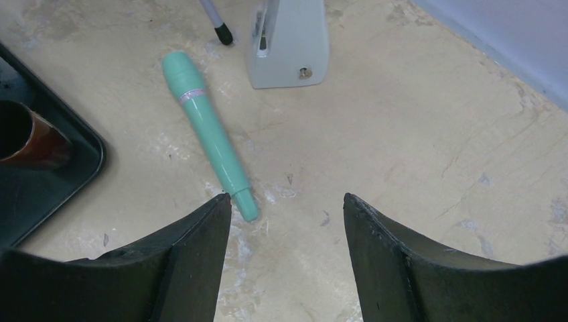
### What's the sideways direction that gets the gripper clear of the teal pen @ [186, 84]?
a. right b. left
a.

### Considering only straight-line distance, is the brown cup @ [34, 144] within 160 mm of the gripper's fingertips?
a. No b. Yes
a.

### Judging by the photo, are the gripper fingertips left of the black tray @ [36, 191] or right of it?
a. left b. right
b.

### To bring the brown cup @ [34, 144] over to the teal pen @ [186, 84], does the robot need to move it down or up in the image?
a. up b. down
a.

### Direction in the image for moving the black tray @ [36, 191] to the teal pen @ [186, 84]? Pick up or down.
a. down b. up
b.

